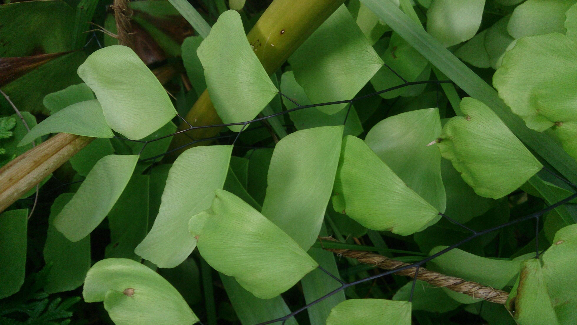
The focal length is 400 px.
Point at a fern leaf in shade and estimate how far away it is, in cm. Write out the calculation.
Pixel: (95, 196)
Edges: (65, 235), (129, 155)
Apparent span = √((129 − 65)² + (235 − 155)²) = 102 px
Real span ≈ 4.5 cm
Distance from the camera = focal length × real span / apparent span = 400 × 4.5 / 102 = 17.6 cm
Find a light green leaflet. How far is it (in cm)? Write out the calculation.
Pixel: (249, 246)
Edges: (201, 213), (296, 281)
Apparent span = √((296 − 201)² + (281 − 213)²) = 117 px
Real span ≈ 4.5 cm
Distance from the camera = focal length × real span / apparent span = 400 × 4.5 / 117 = 15.4 cm
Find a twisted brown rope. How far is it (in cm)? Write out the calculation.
Pixel: (425, 275)
Edges: (319, 239), (506, 299)
Apparent span = √((506 − 319)² + (299 − 239)²) = 196 px
Real span ≈ 9.0 cm
Distance from the camera = focal length × real span / apparent span = 400 × 9.0 / 196 = 18.4 cm
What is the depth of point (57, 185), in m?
0.244
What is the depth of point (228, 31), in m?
0.174
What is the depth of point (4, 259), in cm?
19.3
